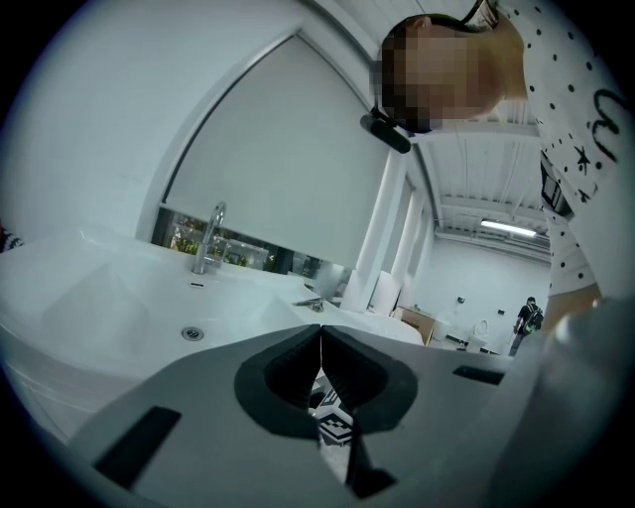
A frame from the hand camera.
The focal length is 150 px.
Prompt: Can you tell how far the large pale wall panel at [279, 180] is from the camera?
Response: ~81 centimetres

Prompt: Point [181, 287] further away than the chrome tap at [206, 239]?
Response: no

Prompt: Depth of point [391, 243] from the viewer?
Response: ~196 centimetres

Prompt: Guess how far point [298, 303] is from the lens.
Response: ~57 centimetres

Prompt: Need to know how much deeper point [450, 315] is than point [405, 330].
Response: ~157 centimetres

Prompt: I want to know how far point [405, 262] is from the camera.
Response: ~210 centimetres

